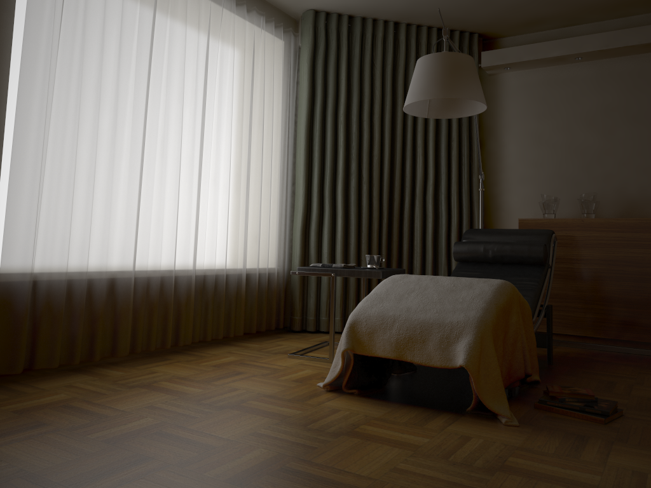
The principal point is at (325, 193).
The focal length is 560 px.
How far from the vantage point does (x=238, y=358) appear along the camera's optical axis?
3154 millimetres

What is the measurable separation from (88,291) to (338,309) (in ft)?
6.26

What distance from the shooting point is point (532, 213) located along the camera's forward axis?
455cm

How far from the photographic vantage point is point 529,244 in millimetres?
3401

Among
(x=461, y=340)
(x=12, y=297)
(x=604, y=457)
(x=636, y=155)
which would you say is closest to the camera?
(x=604, y=457)

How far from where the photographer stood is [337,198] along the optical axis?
4292mm

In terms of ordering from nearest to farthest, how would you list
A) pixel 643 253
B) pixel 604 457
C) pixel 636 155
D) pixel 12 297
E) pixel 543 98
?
pixel 604 457, pixel 12 297, pixel 643 253, pixel 636 155, pixel 543 98

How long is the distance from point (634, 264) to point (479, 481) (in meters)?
2.75

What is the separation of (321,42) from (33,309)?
279 centimetres

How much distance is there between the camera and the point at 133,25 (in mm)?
3078

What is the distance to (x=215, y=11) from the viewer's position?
3614 millimetres

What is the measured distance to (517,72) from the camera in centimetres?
472

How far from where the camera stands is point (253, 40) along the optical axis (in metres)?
3.95

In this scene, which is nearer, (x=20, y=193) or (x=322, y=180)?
(x=20, y=193)

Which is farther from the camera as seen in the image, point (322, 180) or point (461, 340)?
point (322, 180)

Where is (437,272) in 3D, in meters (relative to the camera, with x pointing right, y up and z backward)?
(0.89, -0.63, -4.49)

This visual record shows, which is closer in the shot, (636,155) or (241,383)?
(241,383)

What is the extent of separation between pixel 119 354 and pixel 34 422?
3.18 feet

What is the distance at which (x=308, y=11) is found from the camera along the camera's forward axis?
14.3 feet

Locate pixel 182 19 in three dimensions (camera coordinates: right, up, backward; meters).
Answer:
(-0.87, 1.05, -3.39)

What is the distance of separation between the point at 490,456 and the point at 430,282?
38.3 inches

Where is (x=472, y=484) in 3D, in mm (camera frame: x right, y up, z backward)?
(401, -796, -1536)

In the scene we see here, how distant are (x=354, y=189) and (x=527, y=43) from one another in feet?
6.40
